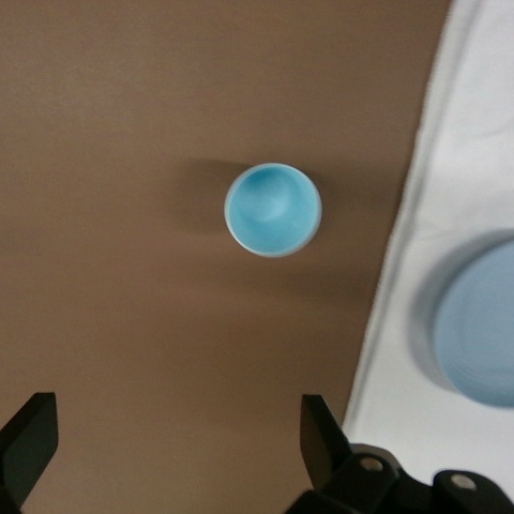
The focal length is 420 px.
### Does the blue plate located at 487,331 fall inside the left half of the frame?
no

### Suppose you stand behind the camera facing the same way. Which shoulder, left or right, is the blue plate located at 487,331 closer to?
right

